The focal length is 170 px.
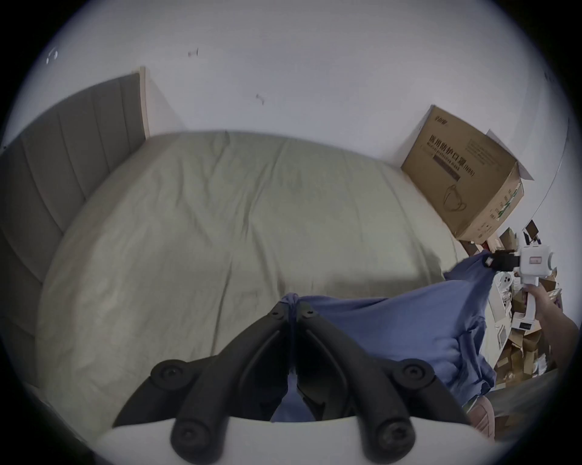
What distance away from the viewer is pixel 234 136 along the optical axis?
0.655 m

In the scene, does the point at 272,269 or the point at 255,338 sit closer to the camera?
the point at 255,338

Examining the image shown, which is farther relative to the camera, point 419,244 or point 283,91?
point 283,91

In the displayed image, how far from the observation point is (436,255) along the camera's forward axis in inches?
17.48

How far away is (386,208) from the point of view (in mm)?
529

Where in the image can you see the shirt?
[410, 320]

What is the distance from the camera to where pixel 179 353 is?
17.8 cm

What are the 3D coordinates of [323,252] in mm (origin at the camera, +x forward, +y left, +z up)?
(352, -66, -40)

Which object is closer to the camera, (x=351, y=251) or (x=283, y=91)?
(x=351, y=251)

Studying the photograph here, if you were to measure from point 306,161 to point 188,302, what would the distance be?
1.895ft

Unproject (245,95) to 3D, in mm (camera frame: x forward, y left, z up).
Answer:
(586, 203, 613)

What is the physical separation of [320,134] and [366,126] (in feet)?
0.843

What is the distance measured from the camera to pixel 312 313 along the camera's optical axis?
0.091 meters

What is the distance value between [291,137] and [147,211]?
27.46 inches

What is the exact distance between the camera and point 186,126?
2.104 ft

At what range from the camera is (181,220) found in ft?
1.068

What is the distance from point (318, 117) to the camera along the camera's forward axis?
704mm

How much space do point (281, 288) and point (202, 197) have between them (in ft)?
0.940
